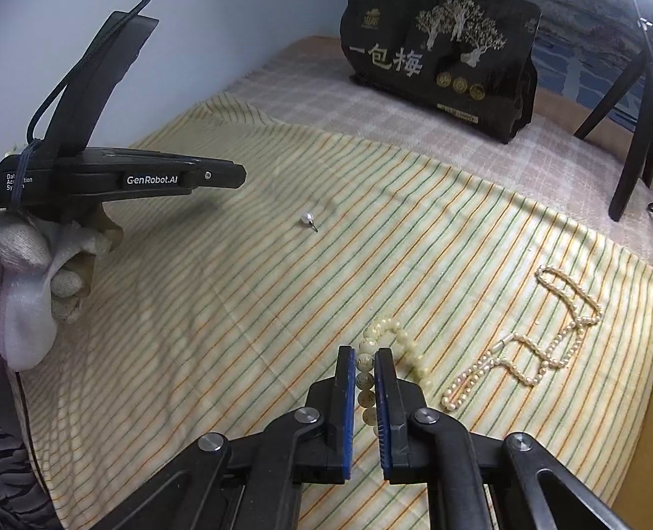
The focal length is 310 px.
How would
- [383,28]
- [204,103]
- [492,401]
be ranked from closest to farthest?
1. [492,401]
2. [383,28]
3. [204,103]

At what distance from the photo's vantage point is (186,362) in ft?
0.61

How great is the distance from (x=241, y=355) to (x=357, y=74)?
1.180ft

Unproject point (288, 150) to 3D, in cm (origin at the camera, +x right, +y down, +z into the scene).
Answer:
(-3.8, -10.8, 27.9)

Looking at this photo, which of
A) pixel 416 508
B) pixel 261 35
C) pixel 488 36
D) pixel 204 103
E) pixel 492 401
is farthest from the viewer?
pixel 261 35

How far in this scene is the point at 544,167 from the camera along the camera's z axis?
222 mm

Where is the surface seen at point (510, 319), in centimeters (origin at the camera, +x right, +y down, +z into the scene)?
(10.8, 3.2, 15.8)

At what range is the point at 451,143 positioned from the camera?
253 mm

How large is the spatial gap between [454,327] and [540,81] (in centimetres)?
46.2

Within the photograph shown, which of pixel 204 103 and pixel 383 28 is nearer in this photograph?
pixel 383 28

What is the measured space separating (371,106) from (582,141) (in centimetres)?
24.8

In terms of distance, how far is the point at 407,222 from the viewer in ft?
0.69

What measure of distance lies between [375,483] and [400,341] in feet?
0.26

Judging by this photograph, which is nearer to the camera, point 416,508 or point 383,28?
point 416,508

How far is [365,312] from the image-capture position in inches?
7.10

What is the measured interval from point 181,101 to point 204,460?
1.583 ft

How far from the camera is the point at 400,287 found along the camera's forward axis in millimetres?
185

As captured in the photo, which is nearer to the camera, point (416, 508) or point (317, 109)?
point (416, 508)

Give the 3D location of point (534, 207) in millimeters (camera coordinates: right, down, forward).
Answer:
(156, -46, 193)

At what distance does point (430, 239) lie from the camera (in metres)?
0.20

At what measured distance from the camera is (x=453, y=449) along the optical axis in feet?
0.19

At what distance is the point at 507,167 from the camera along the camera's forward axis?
0.23m

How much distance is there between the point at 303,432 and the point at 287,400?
95mm
